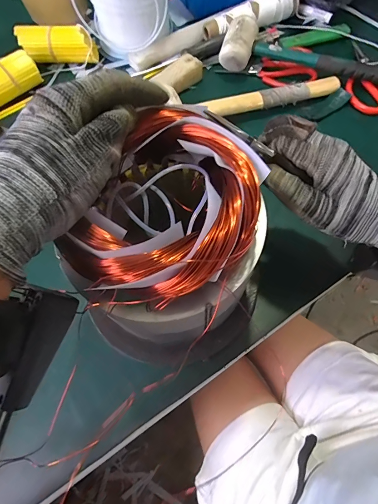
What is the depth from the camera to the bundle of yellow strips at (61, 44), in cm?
52.7
